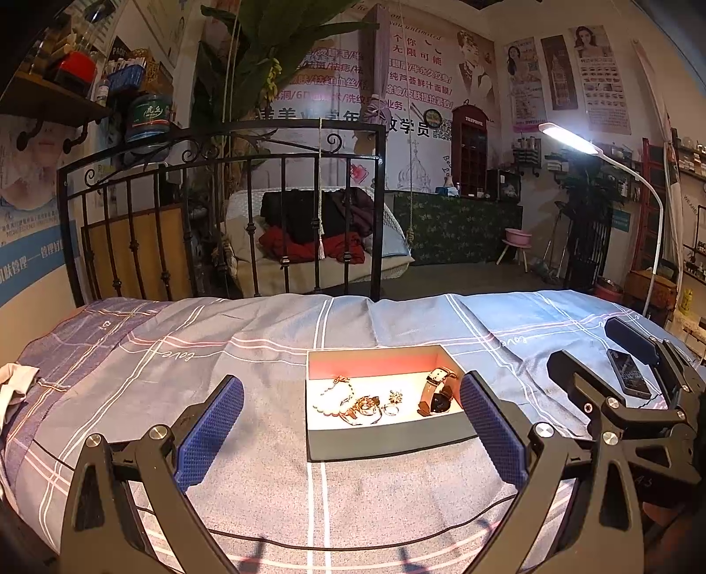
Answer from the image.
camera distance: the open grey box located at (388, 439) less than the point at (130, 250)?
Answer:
yes
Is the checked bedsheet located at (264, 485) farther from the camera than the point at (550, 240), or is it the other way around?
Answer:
the point at (550, 240)
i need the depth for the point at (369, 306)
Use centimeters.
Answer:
59.3 centimeters
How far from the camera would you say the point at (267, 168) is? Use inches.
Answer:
90.3 inches
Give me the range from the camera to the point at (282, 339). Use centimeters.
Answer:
45.7 centimeters
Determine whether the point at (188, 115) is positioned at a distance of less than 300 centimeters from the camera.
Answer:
yes
